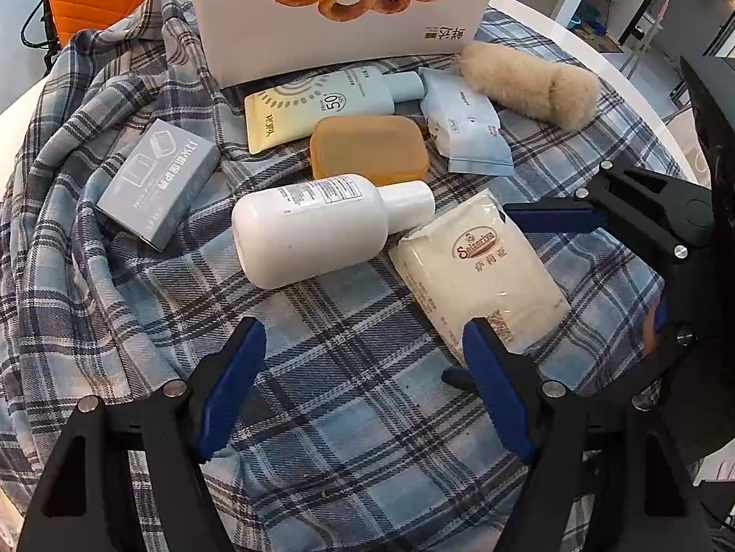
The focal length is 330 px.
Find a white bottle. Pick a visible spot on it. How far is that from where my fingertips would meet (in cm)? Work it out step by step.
Where the fingertips would meet: pixel (363, 320), depth ≈ 13.1 cm
White bottle: pixel (320, 228), depth ≈ 12.1 cm
Forward = object depth - fingertip depth = 12.1 - 13.1 = -1.0 cm
Right of the fingertips ≈ -1.6 cm
Down from the fingertips ≈ -3.7 cm
Distance = √(forward² + right² + down²) = √((-1.0)² + (-1.6)² + (-3.7)²) = 4.2 cm
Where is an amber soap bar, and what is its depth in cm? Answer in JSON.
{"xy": [370, 150], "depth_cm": 16.0}
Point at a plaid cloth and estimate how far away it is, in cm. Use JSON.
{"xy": [311, 435], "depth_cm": 12.1}
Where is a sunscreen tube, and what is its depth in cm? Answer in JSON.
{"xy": [320, 106], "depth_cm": 17.8}
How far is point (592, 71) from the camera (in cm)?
27.3
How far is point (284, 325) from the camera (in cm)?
14.1
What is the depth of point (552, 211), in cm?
14.4
